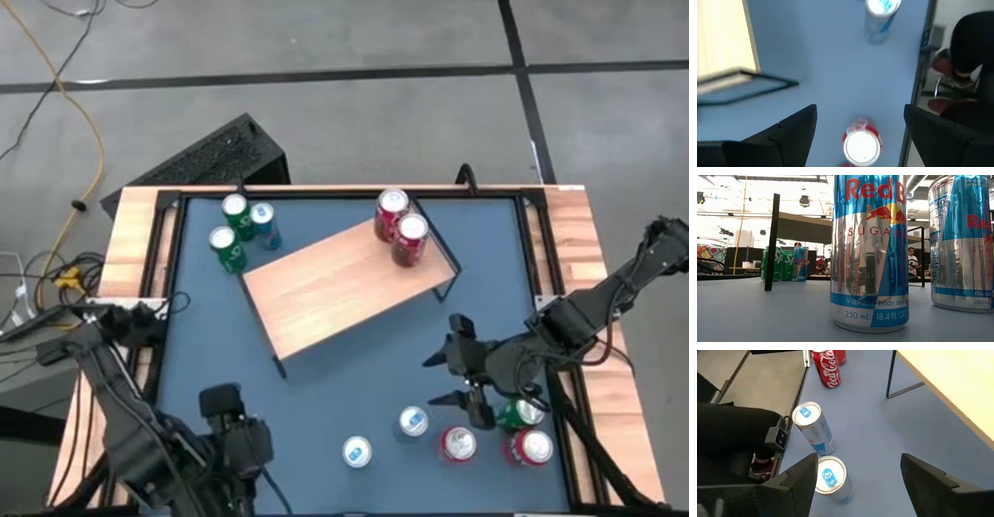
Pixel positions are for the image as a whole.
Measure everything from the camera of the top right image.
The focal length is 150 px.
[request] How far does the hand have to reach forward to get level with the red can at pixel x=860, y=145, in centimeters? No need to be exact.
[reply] 9
